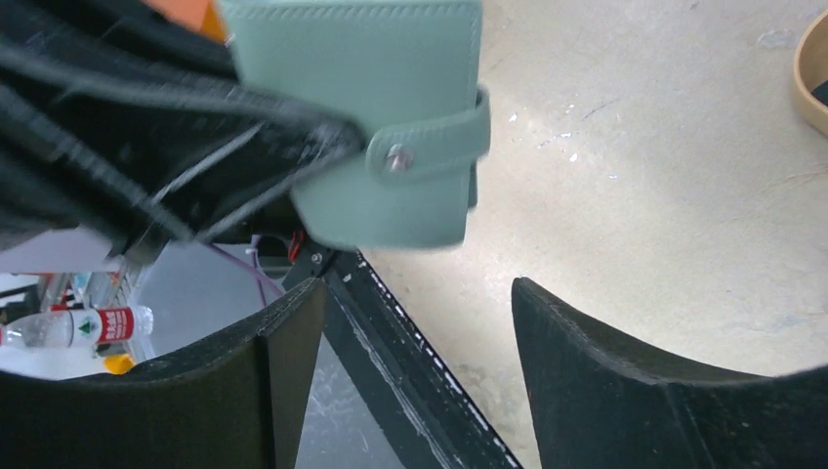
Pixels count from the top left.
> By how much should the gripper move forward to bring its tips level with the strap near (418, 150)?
~1.4 in
